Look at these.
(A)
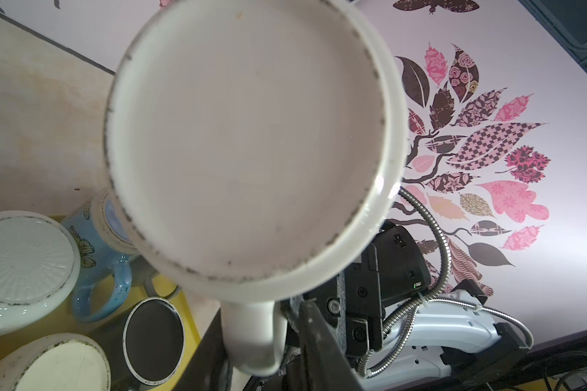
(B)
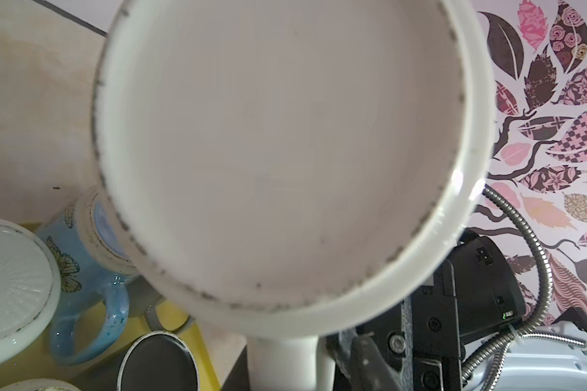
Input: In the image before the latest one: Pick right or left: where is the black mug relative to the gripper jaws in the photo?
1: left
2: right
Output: 1
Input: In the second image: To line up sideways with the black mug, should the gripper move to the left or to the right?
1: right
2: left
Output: 2
